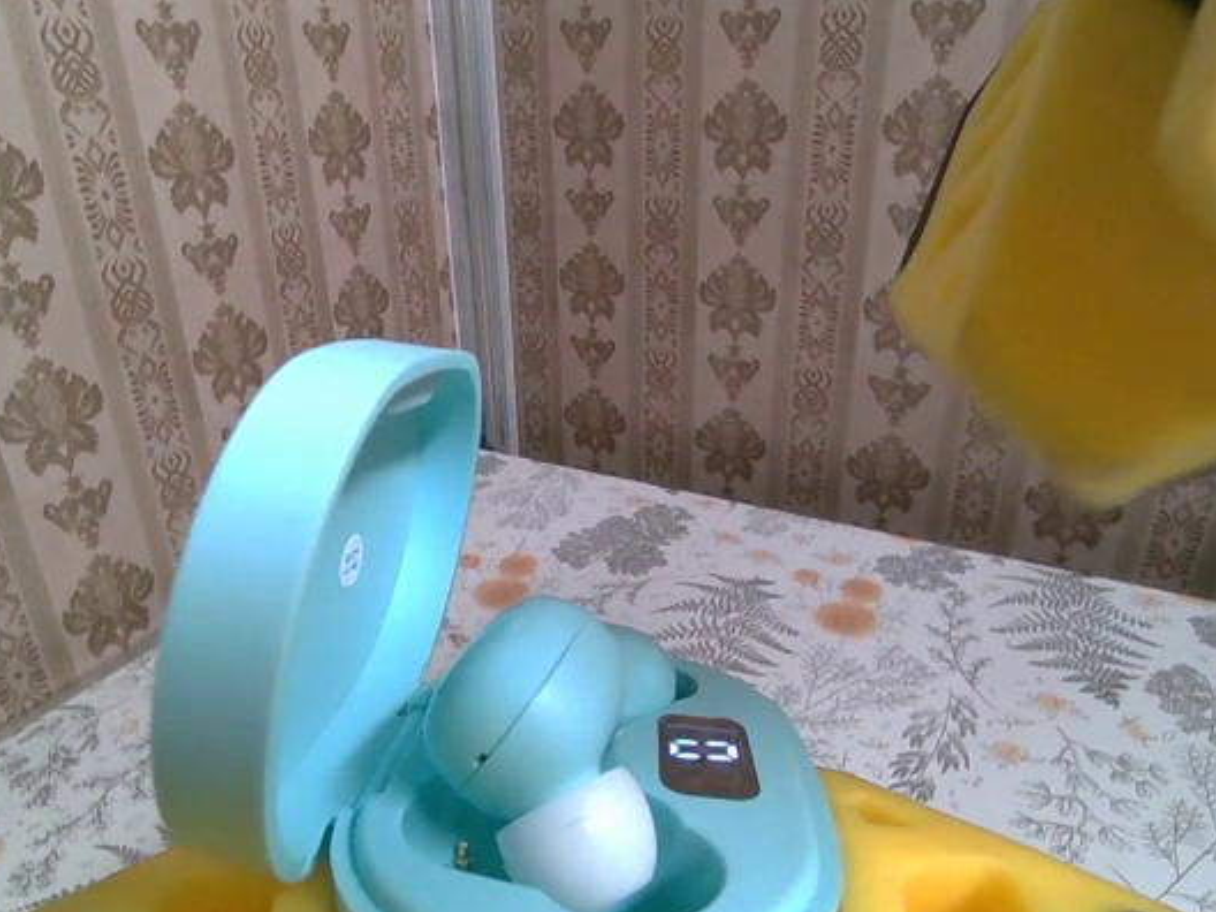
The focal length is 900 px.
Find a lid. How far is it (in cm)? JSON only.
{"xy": [275, 581], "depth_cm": 5.2}
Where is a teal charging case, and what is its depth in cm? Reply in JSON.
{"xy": [266, 793], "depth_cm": 5.7}
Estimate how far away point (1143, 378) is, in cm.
6.8
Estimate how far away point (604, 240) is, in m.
0.804
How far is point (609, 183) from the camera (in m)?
0.780
